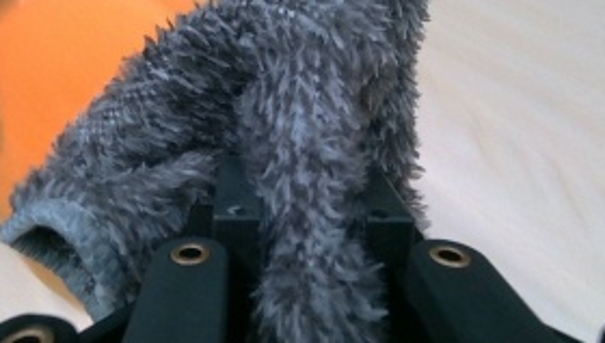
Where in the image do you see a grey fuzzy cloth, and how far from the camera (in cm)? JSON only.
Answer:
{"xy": [297, 134], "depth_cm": 7.9}

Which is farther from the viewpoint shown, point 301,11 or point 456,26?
point 456,26

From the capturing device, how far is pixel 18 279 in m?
0.192

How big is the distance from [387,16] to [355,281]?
0.048 metres

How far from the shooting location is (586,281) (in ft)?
0.594

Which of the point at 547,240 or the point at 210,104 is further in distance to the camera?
the point at 547,240

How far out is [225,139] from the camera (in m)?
0.093

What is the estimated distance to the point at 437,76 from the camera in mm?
257

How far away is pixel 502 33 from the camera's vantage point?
0.904 feet

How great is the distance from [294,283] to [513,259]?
141 millimetres

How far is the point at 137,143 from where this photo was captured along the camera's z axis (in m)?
0.091

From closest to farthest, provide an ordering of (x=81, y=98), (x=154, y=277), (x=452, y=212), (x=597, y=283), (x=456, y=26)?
(x=154, y=277)
(x=81, y=98)
(x=597, y=283)
(x=452, y=212)
(x=456, y=26)

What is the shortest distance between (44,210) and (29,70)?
0.074 m

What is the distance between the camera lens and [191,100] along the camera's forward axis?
3.57 inches

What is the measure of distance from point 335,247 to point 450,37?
0.236 m

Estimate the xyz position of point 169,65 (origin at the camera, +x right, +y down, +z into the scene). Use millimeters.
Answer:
(-26, -21, 90)

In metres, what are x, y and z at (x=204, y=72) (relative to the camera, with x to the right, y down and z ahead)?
(-0.019, -0.019, 0.089)

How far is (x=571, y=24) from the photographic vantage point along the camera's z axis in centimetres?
27.7
